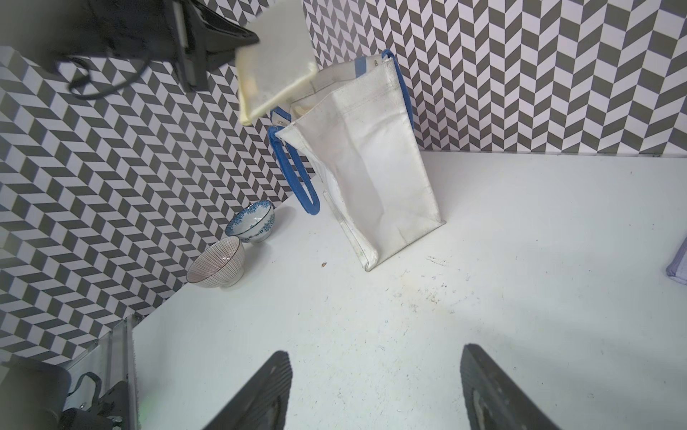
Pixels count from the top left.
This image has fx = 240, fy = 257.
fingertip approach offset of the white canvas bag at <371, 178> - 0.257 m
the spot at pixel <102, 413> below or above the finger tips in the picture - below
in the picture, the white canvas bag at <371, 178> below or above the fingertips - above
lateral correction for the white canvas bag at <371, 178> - right
